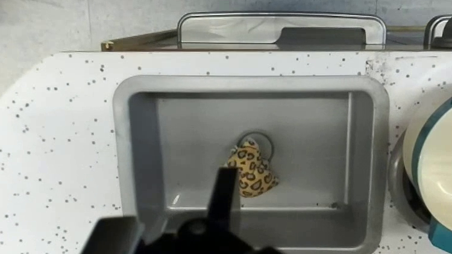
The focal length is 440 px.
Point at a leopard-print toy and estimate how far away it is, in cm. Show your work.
Location: (252, 169)
Endpoints: (238, 145), (262, 194)
Size in pixels = √((262 − 238)² + (194 − 145)²) = 55 px
Actual size ≈ 6.0 cm
Depth = focal length × actual size ÷ size in pixels = 440 × 6.0 ÷ 55 = 48.0 cm
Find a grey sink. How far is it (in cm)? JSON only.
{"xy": [251, 84], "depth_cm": 41.9}
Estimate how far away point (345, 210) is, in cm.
52.7
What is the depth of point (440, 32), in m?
0.469
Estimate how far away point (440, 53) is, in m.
0.409
